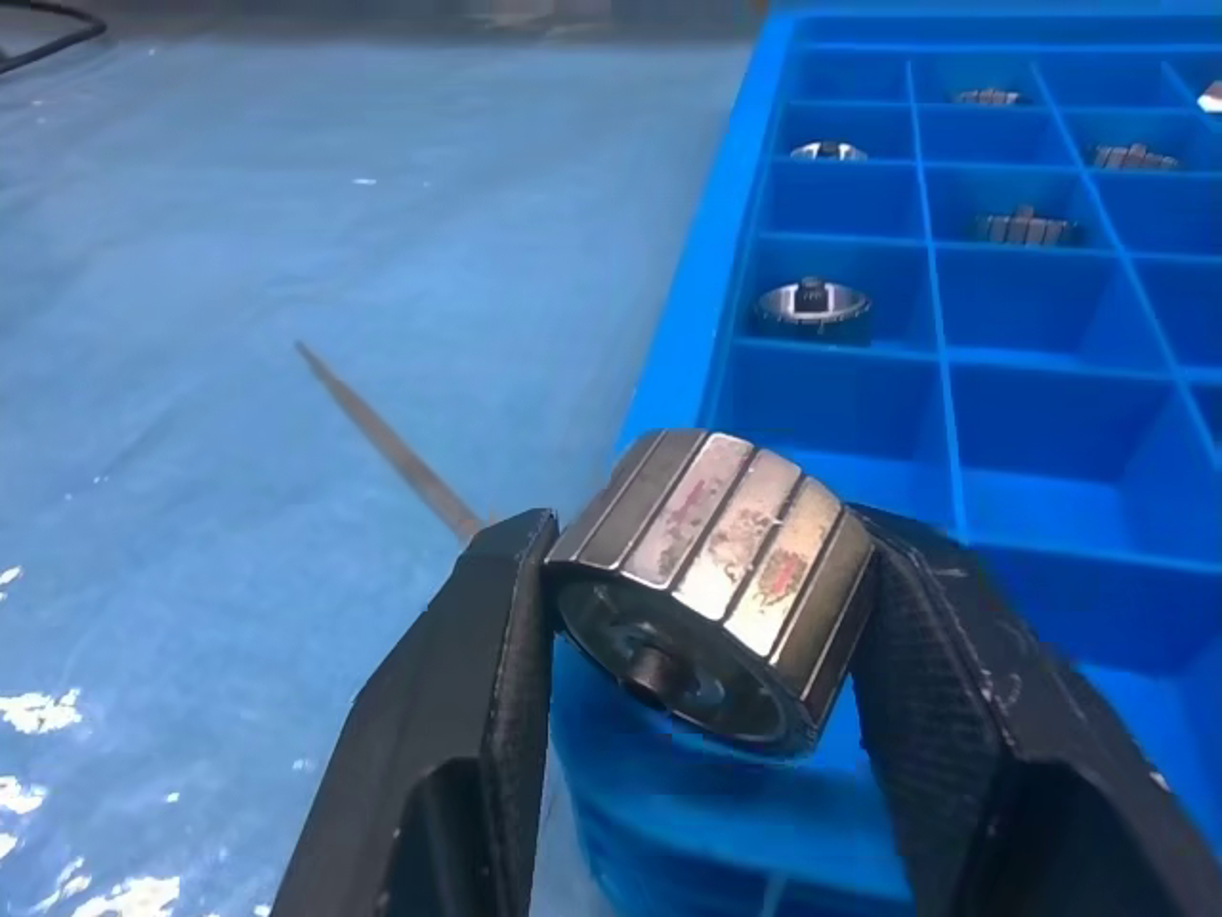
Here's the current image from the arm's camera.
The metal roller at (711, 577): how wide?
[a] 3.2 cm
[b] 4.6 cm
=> a
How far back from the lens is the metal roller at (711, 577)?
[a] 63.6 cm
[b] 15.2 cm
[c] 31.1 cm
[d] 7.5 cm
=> d
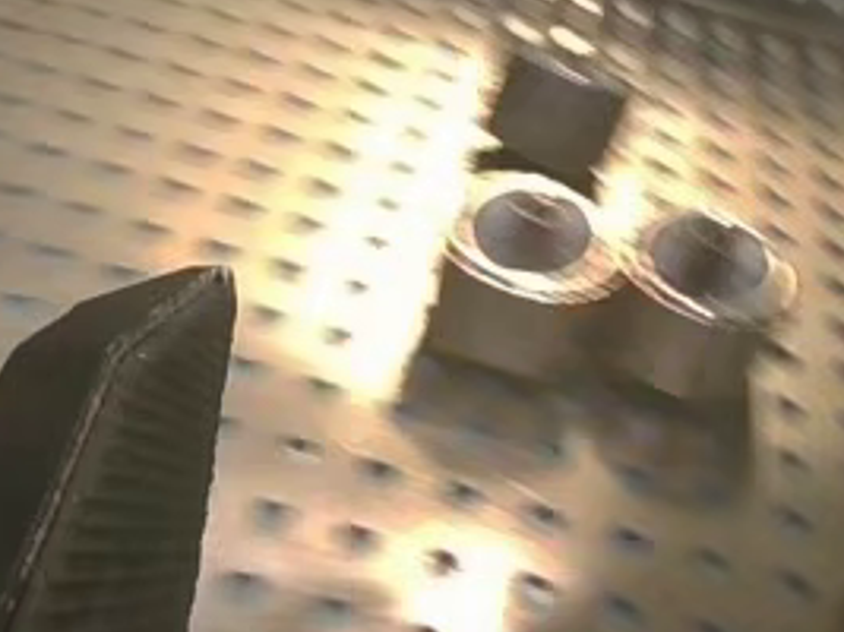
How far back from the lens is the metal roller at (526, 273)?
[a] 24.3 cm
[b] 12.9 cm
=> a
